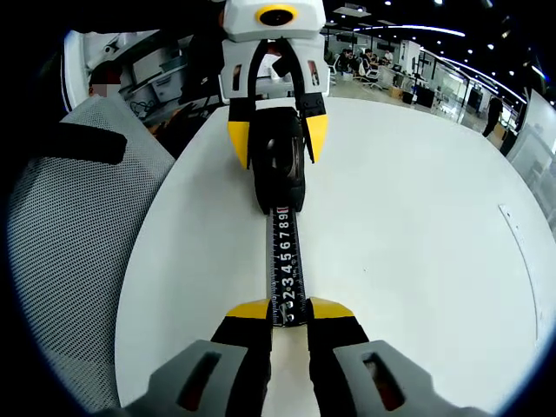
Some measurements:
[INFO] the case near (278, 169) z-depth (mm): 145
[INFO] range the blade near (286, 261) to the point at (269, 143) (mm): 92
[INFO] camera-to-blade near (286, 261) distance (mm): 135
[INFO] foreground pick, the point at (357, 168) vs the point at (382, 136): point at (357, 168)
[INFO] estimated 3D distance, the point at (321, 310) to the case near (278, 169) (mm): 107
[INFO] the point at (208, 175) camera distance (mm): 231
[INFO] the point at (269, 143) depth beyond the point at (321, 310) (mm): 49
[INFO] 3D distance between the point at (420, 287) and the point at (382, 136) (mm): 272
